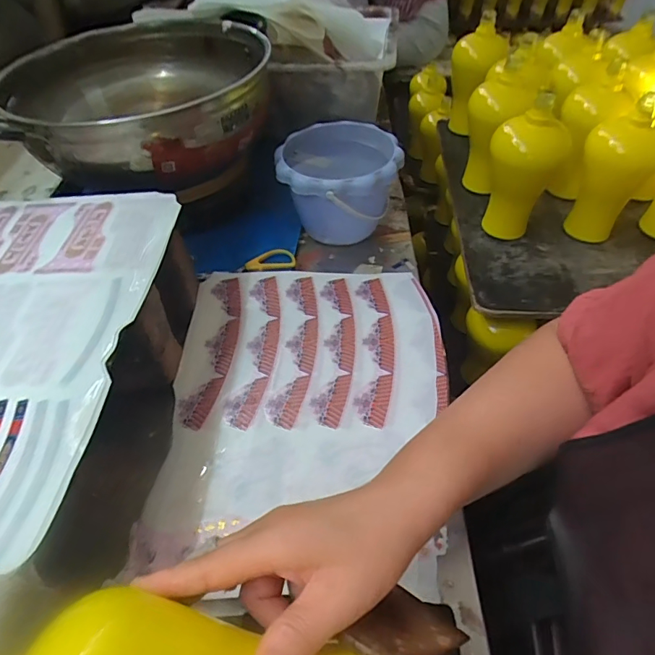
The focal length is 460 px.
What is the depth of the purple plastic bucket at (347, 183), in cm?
61.1
